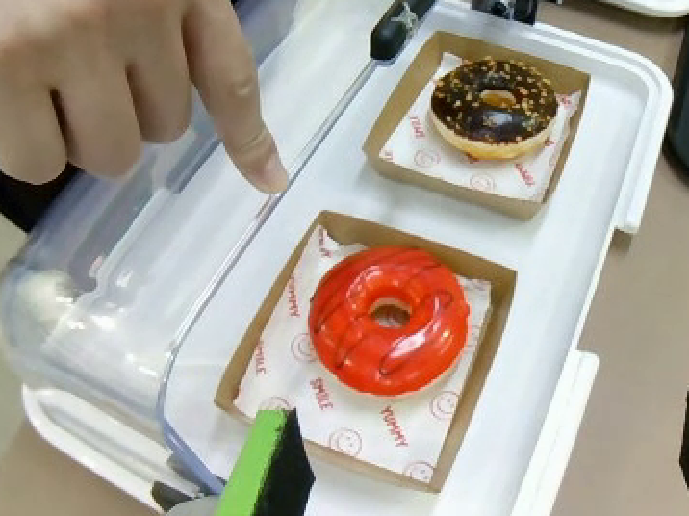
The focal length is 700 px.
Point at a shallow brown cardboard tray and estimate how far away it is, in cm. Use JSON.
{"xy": [566, 79], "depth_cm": 53.6}
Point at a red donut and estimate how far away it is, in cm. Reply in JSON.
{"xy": [383, 359], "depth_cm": 36.7}
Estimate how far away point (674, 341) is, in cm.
42.7
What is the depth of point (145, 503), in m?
0.34
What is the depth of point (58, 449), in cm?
36.1
